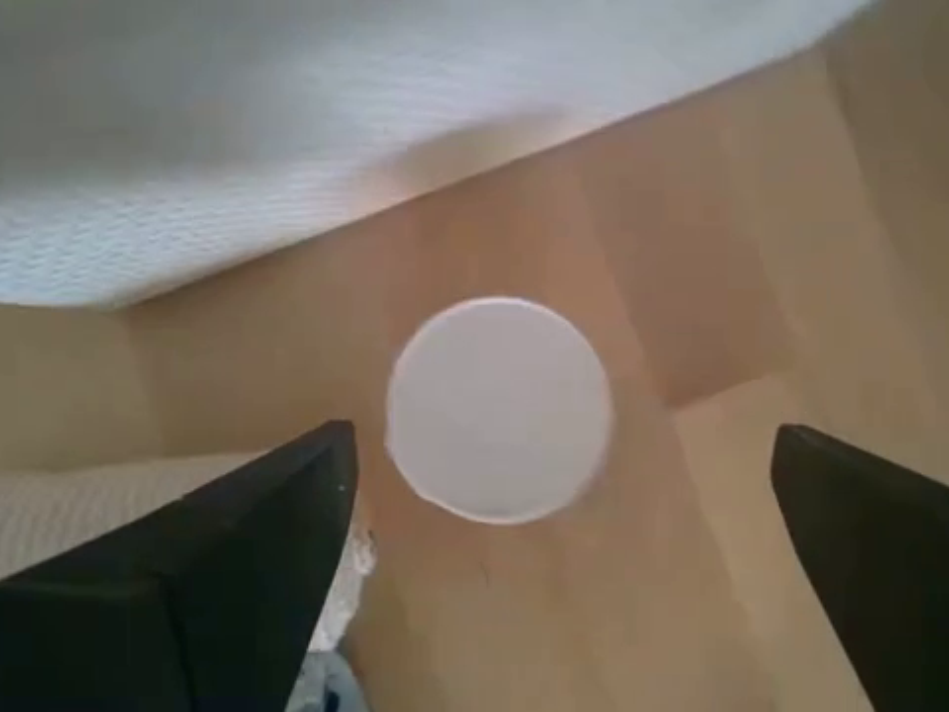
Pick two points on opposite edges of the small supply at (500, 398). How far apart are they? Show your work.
Real size ≈ 4.6 cm
Opposite edges: (500, 297), (500, 523)
Size in pixels = 523 - 297 = 226 px
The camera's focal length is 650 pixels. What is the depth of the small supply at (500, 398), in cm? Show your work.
Depth = focal length × real size / size in pixels = 650 × 4.6 / 226 = 13.2 cm
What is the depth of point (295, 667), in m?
0.086
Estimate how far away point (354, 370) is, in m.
0.191
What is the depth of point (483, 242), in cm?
19.7
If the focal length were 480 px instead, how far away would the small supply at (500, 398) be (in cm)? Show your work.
Depth = focal length × real size / size in pixels = 480 × 4.6 / 226 = 9.8 cm
